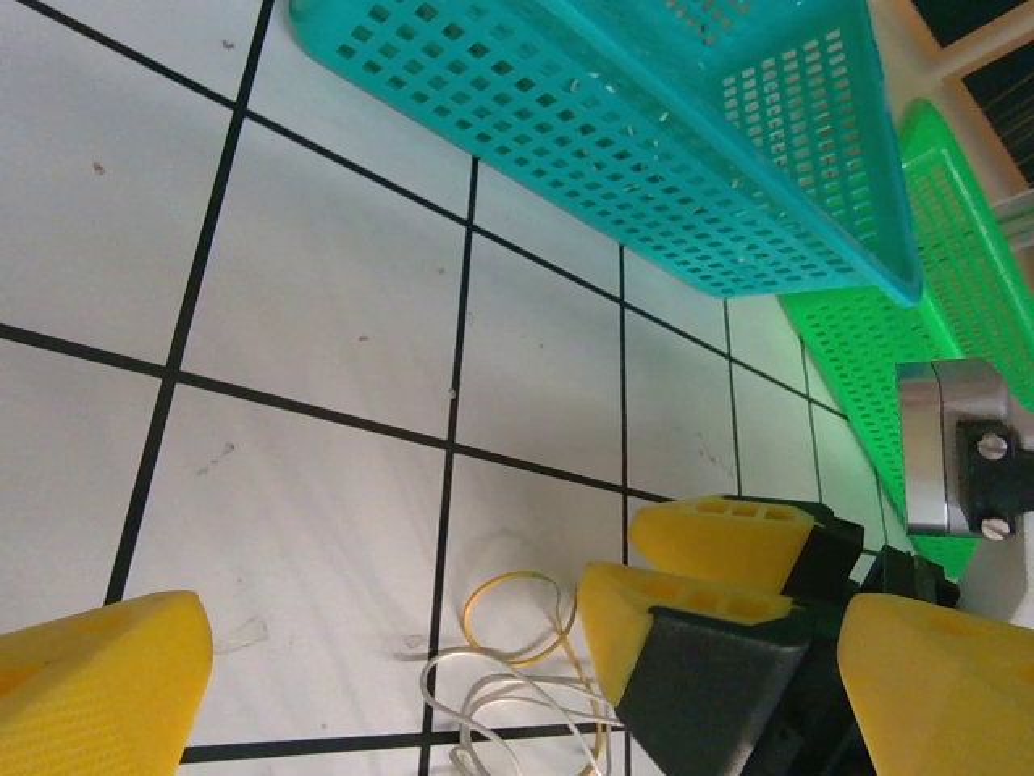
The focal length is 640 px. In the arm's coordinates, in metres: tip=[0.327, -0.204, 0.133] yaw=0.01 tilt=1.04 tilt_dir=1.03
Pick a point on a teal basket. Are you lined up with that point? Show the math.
Teal basket: pixel (716, 133)
Where the gripper would land if lowered vertically: (233, 625)
Gap right in the picture ≈ 0.099 m
Gap up in the picture ≈ 0.158 m
Picture right, in the arm's axes = (cos(yaw), sin(yaw)) = (cos(0.01), sin(0.01)) = (1.000, 0.010)
Picture up, in the arm's axes = (-sin(yaw), cos(yaw)) = (-0.010, 1.000)
Move = gap right × picture right + gap up × picture up = 0.099 × (1.000, 0.010) + 0.158 × (-0.010, 1.000) = (0.097, 0.159) m
Goal = tip + move = (0.327, -0.204) + (0.097, 0.159) = (0.424, -0.045) m
Distance to move = √(0.097² + 0.159²) = 0.186 m
Lined up (within 0.02 m)? 0.186 ≥ 0.02, so no
